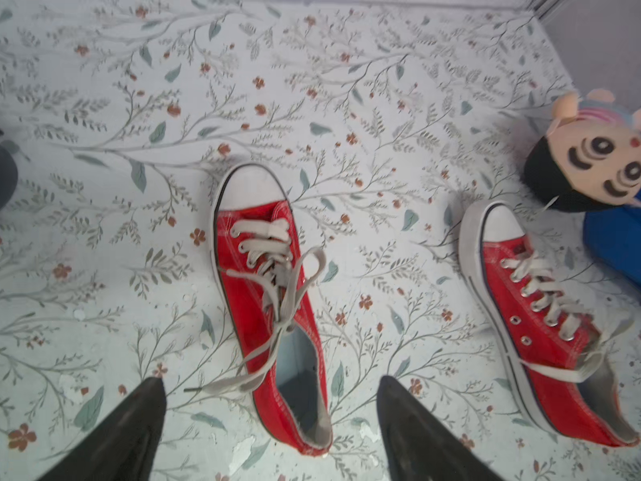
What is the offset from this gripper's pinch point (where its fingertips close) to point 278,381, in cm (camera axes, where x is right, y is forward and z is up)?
(-1.7, 10.9, -5.1)

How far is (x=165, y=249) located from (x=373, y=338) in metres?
0.23

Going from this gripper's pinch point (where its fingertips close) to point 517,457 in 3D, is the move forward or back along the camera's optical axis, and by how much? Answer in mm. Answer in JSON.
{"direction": "back", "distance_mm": 25}

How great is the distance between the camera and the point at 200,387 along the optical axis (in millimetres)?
229

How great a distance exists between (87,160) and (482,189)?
1.602 ft

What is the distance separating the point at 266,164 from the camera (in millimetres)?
307

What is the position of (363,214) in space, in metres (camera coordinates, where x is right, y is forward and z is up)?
(0.047, 0.336, 0.029)

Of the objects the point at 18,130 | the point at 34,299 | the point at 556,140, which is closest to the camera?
the point at 34,299

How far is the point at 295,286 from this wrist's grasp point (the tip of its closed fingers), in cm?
12.0

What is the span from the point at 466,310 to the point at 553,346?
0.08 metres

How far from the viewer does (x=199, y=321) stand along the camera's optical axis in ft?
0.79

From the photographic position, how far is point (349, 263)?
0.31m

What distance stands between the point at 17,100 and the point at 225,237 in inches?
10.30

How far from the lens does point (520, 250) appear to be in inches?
13.89

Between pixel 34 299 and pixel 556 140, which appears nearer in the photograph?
pixel 34 299

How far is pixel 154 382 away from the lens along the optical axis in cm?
8.4

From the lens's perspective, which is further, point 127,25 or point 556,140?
point 556,140

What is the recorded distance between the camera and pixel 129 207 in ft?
0.80

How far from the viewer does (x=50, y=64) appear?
0.816ft

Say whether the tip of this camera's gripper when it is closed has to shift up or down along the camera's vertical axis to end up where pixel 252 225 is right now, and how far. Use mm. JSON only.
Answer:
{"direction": "up", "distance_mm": 63}

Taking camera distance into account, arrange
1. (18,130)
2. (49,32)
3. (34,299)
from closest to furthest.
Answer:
(34,299)
(18,130)
(49,32)

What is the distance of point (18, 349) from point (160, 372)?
116 mm

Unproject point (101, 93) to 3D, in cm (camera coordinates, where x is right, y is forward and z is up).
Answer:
(-24.2, 26.1, 15.3)

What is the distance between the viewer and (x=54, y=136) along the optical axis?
23.3 centimetres

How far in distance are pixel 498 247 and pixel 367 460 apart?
10.12 inches

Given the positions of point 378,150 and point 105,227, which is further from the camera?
point 378,150

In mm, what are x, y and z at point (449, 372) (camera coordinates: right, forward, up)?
(135, 320, -134)
